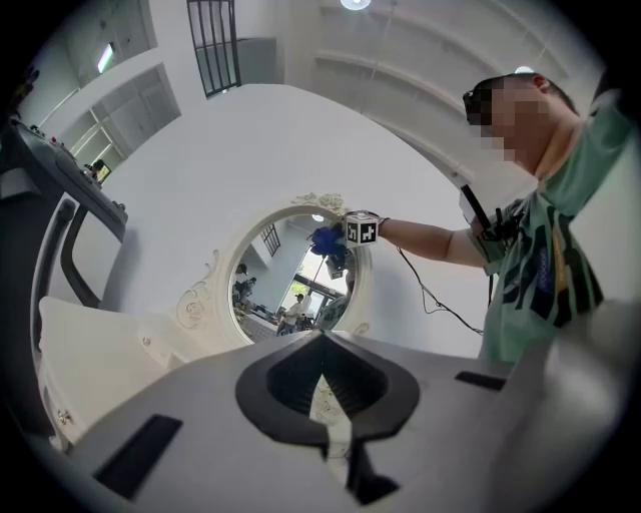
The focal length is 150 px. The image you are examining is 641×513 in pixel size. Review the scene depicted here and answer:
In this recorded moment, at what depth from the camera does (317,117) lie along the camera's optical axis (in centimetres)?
105.3

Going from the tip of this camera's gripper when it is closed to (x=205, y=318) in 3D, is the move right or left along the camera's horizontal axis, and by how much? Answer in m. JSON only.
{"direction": "left", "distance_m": 0.399}

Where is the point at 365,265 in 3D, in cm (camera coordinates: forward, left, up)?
(55.7, -16.9, -3.2)

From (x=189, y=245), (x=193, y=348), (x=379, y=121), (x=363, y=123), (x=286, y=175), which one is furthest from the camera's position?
(x=379, y=121)

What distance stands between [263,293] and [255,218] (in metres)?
0.294

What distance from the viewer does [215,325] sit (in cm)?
42.1

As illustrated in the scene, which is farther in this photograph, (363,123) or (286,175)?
(363,123)

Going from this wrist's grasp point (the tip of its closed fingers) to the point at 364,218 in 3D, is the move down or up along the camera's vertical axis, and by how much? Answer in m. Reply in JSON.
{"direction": "up", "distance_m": 0.154}

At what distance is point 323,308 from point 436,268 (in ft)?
1.881

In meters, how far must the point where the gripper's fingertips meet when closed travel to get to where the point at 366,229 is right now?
0.317

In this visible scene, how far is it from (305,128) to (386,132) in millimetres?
783

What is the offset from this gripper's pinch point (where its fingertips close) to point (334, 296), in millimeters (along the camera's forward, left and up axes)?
(442, -43, -95)

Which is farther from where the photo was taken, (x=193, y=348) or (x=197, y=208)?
(x=197, y=208)

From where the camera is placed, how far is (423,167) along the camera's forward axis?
97.7 centimetres

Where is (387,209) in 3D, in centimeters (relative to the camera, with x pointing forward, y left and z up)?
(71.1, -33.8, 23.7)

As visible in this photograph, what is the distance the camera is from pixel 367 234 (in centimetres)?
38.5

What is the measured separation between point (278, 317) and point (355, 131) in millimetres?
1416

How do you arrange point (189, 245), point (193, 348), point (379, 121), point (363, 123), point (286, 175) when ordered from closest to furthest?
point (193, 348) < point (189, 245) < point (286, 175) < point (363, 123) < point (379, 121)

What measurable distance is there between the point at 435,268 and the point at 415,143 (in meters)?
4.816

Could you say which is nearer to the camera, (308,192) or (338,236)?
(338,236)

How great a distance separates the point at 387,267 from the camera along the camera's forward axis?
23.21 inches

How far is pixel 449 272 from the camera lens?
2.067 ft

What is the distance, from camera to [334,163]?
2.614 ft

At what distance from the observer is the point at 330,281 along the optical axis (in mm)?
576

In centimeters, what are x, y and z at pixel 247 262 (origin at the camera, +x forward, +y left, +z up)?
(55.9, 28.4, -2.1)

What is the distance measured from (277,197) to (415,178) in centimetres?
92.3

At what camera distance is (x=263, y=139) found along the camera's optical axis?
83.4 centimetres
